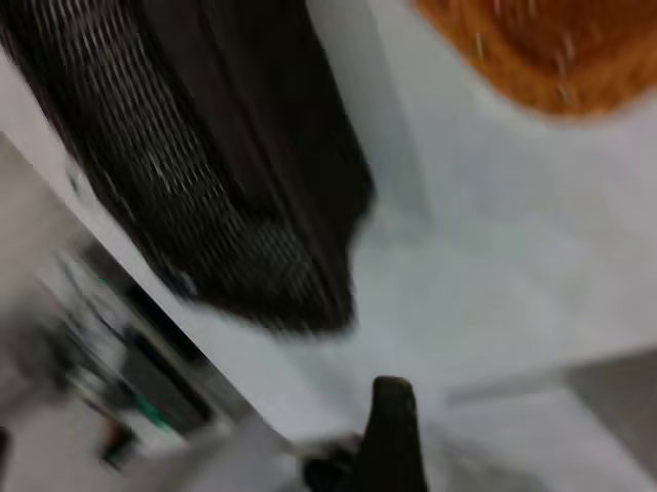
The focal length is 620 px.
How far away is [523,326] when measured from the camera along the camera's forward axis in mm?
403

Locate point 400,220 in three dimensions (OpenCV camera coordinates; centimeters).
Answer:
(5.3, -2.1, 42.1)

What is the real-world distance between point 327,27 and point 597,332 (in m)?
0.23

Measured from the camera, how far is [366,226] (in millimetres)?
449

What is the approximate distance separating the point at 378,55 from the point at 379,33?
0.043ft

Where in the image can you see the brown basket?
(543, 52)

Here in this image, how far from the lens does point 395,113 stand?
1.199ft

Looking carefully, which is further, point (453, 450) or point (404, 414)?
point (453, 450)

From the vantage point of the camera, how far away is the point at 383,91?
36.2 cm

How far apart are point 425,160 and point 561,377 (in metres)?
0.17

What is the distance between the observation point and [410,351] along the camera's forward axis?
51.4 cm

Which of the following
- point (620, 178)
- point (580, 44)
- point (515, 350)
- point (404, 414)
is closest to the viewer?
point (404, 414)

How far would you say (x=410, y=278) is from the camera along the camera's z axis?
0.45m

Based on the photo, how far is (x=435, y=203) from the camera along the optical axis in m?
0.39

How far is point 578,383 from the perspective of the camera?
1.315 ft

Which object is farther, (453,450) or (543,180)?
(453,450)

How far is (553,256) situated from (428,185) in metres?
0.08

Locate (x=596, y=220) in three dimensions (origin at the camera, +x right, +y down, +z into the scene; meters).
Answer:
(0.139, -0.015, 0.318)

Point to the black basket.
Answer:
[205,154]
